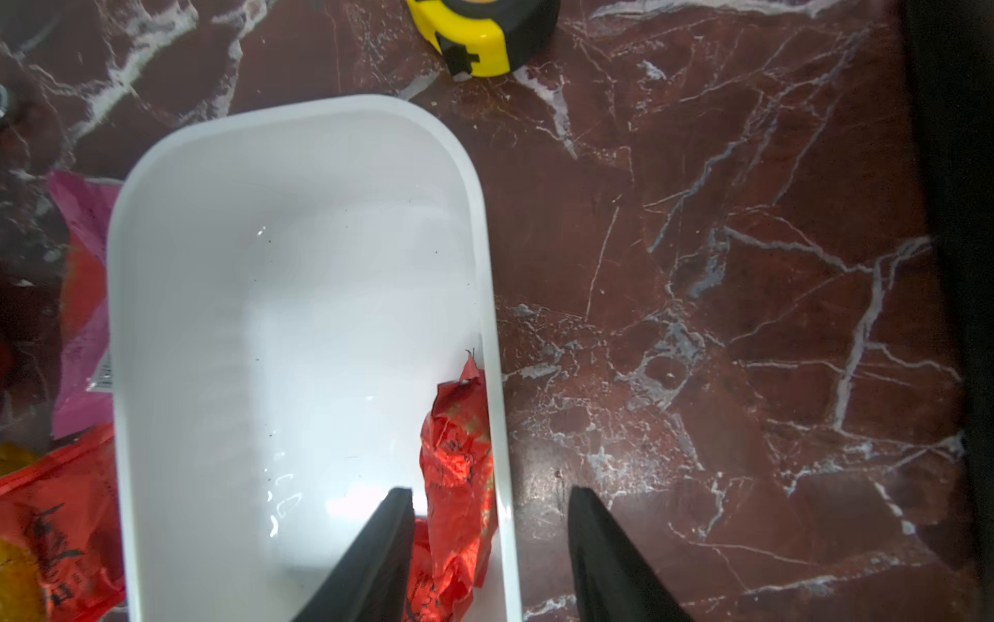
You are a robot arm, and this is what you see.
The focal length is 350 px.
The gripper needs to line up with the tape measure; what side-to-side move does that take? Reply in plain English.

It comes to 0.3 cm left.

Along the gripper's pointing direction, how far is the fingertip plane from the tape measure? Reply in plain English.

The tape measure: 14.0 cm.

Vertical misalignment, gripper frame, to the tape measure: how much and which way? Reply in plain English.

12.1 cm up in the tool frame.

